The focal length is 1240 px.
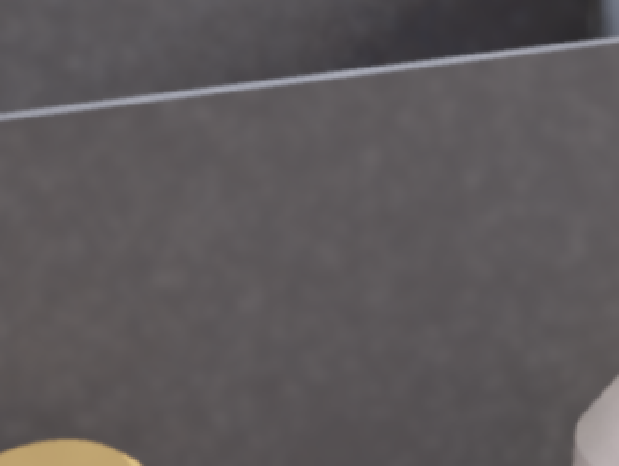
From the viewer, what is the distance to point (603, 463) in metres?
0.366

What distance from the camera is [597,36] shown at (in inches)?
33.49

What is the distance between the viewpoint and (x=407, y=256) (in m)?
0.394

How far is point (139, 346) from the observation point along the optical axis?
36.8cm

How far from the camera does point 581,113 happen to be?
401mm

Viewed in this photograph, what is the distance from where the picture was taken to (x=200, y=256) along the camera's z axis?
0.366 meters

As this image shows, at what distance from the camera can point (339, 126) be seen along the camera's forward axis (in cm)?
36.9
